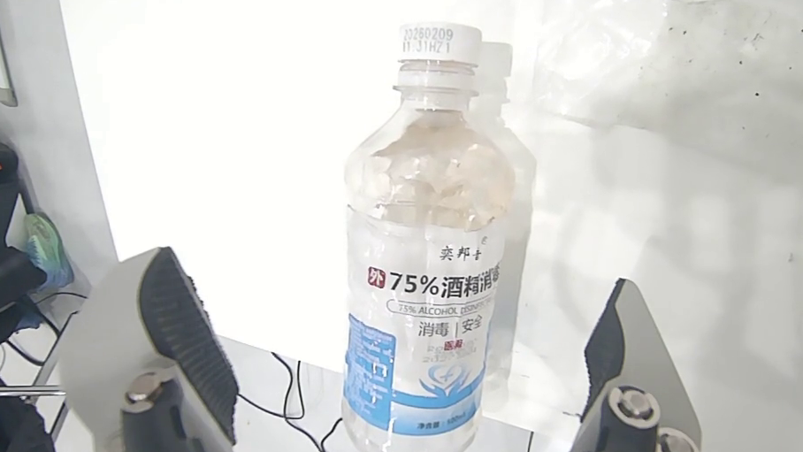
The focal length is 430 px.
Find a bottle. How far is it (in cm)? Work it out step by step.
Pixel: (427, 181)
Edge pixels: (348, 239), (501, 254)
Size in pixels = sqrt((501 - 348)**2 + (254 - 239)**2) = 154 px
True size ~ 5.8 cm
Depth = focal length * true size / size in pixels = 430 * 5.8 / 154 = 16.2 cm
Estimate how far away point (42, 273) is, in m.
1.476
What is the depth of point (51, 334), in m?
1.714
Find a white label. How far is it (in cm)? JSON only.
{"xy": [424, 288], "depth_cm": 15.2}
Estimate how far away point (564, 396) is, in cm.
20.8
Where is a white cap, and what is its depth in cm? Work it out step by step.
Pixel: (451, 42)
Edge pixels: (400, 39), (480, 45)
Size in pixels = sqrt((480 - 400)**2 + (45 - 39)**2) = 80 px
True size ~ 2.8 cm
Depth = focal length * true size / size in pixels = 430 * 2.8 / 80 = 15.1 cm
